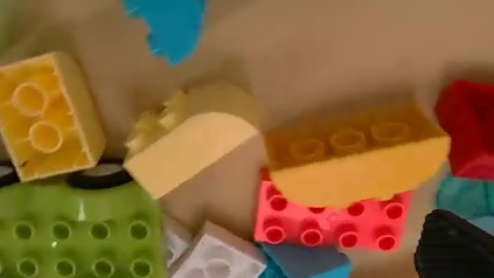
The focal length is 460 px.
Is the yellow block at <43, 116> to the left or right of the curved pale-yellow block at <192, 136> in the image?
left
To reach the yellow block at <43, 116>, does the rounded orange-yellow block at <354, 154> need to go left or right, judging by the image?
left
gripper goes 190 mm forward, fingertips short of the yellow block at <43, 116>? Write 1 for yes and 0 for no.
0
